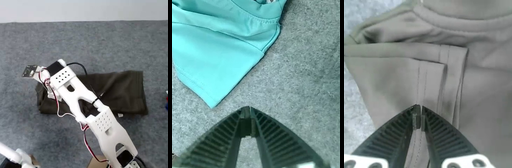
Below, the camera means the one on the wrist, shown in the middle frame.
Give the 3D distance separating pixel 286,122 and the teal shirt at 219,41. Report lengths in m.
approx. 0.136 metres
Give the 3D distance separating pixel 176,34 and pixel 238,0. Report lengths in m.
approx. 0.098 metres
Give the 3D distance separating pixel 247,25 and pixel 328,52. Report lengths in m.
approx. 0.104 metres
Give the 3D distance separating pixel 279,41 and pixel 290,110. Report lengths in m.
approx. 0.088 metres
the depth at the teal shirt at 219,41? Report lengths in m.
approx. 0.248 metres
How far back from the lens is pixel 286,122? Report lengths in m.
approx. 0.243 metres
